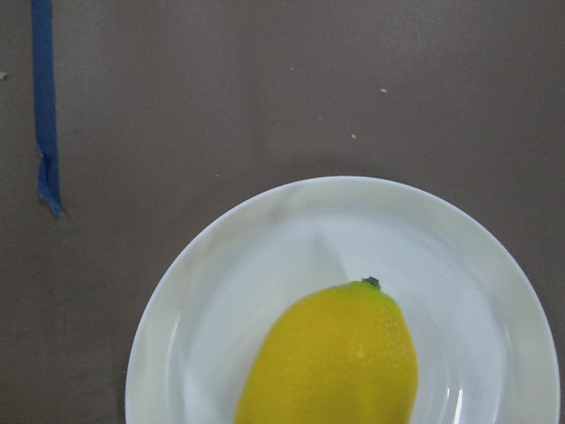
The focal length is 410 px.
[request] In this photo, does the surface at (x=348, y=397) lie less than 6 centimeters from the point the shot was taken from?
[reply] Nope
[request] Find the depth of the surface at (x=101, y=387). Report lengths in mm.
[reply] Roughly 188 millimeters from the viewpoint.
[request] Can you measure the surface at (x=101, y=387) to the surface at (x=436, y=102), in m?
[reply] Estimated: 0.209 meters.
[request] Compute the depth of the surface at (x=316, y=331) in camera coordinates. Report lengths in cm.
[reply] It's about 14.2 centimeters away.
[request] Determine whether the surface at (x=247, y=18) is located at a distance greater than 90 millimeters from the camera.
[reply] Yep
